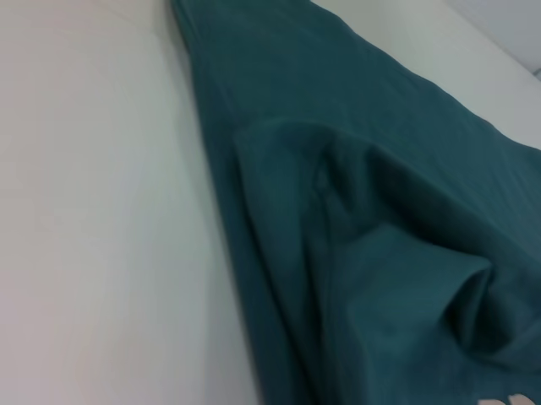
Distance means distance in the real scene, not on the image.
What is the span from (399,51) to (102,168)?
451mm

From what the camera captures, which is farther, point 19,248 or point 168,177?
point 168,177

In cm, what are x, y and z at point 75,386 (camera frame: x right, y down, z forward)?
(-5.8, 5.6, 15.9)

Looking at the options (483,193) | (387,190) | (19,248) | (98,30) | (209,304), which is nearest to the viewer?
(19,248)

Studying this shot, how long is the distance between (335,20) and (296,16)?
0.220ft

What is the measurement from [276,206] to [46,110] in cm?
11.5

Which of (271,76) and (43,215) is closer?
(43,215)

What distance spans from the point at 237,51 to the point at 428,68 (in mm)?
340

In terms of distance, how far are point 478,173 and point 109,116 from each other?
37.5 centimetres

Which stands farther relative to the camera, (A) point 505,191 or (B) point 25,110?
(A) point 505,191

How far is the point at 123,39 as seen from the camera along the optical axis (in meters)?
0.28

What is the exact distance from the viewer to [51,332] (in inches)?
6.46

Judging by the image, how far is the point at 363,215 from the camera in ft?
1.01

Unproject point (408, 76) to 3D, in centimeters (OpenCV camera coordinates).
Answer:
(14.7, -13.3, 53.0)

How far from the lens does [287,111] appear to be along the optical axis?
0.34 metres

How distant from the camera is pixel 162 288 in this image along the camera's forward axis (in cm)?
19.9

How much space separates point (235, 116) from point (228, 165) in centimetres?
4.3

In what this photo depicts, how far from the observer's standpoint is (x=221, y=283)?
0.22 metres

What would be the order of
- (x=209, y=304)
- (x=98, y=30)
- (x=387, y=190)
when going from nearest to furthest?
1. (x=209, y=304)
2. (x=98, y=30)
3. (x=387, y=190)

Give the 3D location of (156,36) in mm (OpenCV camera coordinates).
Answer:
(-62, -98, 301)

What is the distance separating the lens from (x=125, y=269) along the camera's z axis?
194mm

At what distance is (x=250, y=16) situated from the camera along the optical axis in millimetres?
388

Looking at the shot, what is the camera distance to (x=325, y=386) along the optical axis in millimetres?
219
